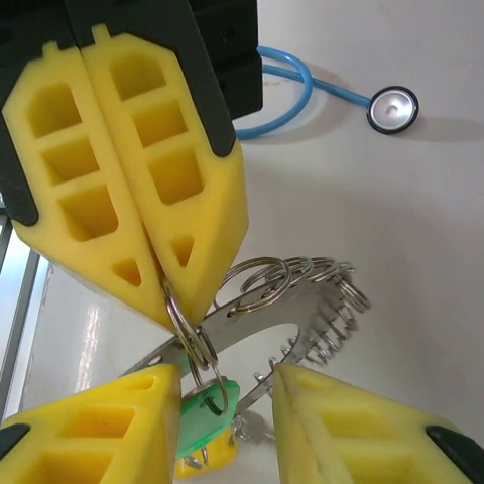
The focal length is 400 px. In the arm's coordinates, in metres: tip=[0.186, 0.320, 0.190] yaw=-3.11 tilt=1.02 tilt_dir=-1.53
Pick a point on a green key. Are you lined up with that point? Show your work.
Green key: at (203, 418)
Where the gripper would land if it went straight down: (229, 445)
Error right in the picture ~ -0.006 m
Error up in the picture ~ -0.006 m, after correcting for the viewing angle (in raw pixels, the point is above the landing spot)
Picture right, in the arm's axes = (cos(yaw), sin(yaw)) = (cos(-3.11), sin(-3.11)) = (-1.000, -0.032)
Picture up, in the arm's axes = (-sin(yaw), cos(yaw)) = (0.032, -1.000)
Move = error right * picture right + error up * picture up = -0.006 * (-1.000, -0.032) + (-0.006) * (0.032, -1.000) = (0.006, 0.006) m
New position = tip + move = (0.186, 0.320) + (0.006, 0.006) = (0.192, 0.326) m
Length of the move = sqrt(0.006**2 + 0.006**2) = 0.008 m
Lined up (within 0.02 m)? 0.008 < 0.02, so yes
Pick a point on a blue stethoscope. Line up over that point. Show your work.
Blue stethoscope: at (309, 86)
Where the gripper would land if it went straight down: (229, 445)
Error right in the picture ~ 0.079 m
Error up in the picture ~ 0.320 m
Picture right, in the arm's axes = (cos(yaw), sin(yaw)) = (cos(-3.11), sin(-3.11)) = (-1.000, -0.032)
Picture up, in the arm's axes = (-sin(yaw), cos(yaw)) = (0.032, -1.000)
Move = error right * picture right + error up * picture up = 0.079 * (-1.000, -0.032) + 0.320 * (0.032, -1.000) = (-0.069, -0.323) m
New position = tip + move = (0.186, 0.320) + (-0.069, -0.323) = (0.117, -0.003) m
Length of the move = sqrt((-0.069)**2 + (-0.323)**2) = 0.330 m
Lined up before the move (within 0.02 m)? 0.330 >= 0.02, so no
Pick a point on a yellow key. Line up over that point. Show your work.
Yellow key: at (209, 464)
Where the gripper would land if it went straight down: (229, 445)
Error right in the picture ~ -0.012 m
Error up in the picture ~ -0.010 m
Picture right, in the arm's axes = (cos(yaw), sin(yaw)) = (cos(-3.11), sin(-3.11)) = (-1.000, -0.032)
Picture up, in the arm's axes = (-sin(yaw), cos(yaw)) = (0.032, -1.000)
Move = error right * picture right + error up * picture up = -0.012 * (-1.000, -0.032) + (-0.010) * (0.032, -1.000) = (0.012, 0.010) m
New position = tip + move = (0.186, 0.320) + (0.012, 0.010) = (0.198, 0.330) m
Length of the move = sqrt(0.012**2 + 0.010**2) = 0.016 m
Lined up before the move (within 0.02 m)? 0.016 < 0.02, so yes
